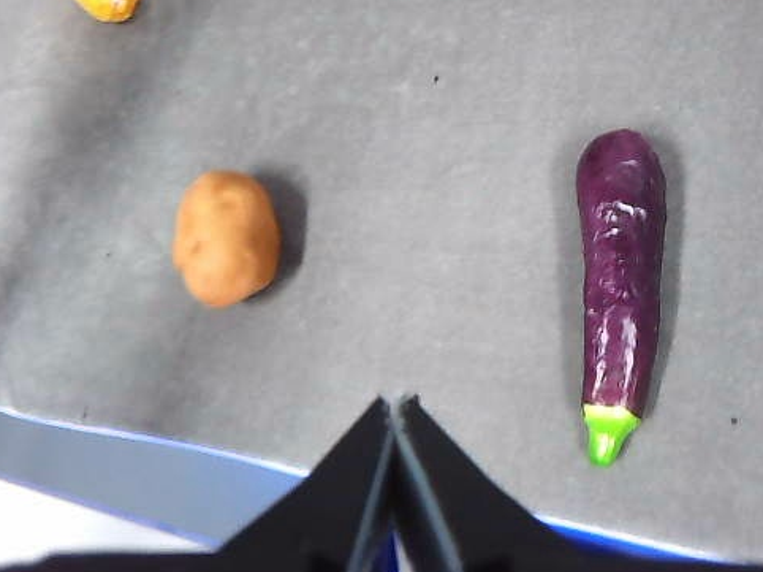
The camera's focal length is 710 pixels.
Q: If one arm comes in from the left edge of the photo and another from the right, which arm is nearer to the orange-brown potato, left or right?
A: left
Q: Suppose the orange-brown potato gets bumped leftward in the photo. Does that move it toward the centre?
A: no
